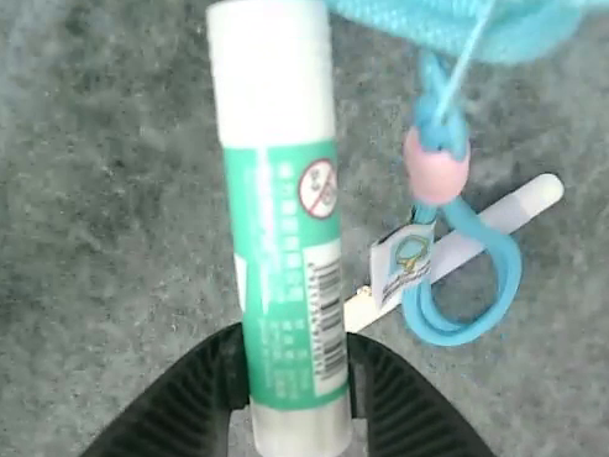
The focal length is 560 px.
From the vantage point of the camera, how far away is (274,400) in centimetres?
11.1

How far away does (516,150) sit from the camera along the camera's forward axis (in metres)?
0.20

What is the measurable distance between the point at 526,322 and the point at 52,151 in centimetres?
19.1

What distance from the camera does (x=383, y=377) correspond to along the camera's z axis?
10.9cm

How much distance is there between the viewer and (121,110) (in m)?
0.20

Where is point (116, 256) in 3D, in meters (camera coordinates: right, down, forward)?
(-0.071, 0.011, 0.217)

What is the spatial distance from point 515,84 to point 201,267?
132mm

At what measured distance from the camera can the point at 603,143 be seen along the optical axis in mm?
195

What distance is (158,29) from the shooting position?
0.19 m

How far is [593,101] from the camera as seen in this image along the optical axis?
190 mm

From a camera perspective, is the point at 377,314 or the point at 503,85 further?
the point at 377,314

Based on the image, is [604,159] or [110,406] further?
[110,406]

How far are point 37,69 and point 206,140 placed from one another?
0.06 meters

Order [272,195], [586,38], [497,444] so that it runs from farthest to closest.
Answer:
[497,444], [586,38], [272,195]

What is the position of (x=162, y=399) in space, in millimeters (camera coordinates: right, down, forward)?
(-25, 30, 98)

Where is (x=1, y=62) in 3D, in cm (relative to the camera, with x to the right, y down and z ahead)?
(-10.1, -5.5, 19.6)

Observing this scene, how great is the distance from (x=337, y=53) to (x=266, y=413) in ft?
0.41

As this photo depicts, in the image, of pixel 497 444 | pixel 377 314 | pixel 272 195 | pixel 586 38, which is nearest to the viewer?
pixel 272 195

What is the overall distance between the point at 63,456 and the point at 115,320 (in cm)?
7.6

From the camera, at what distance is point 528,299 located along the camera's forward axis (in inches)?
8.50

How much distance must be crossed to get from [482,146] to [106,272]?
149 mm

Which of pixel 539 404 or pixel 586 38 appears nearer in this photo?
pixel 586 38

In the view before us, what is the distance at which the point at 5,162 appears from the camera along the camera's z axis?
0.679ft
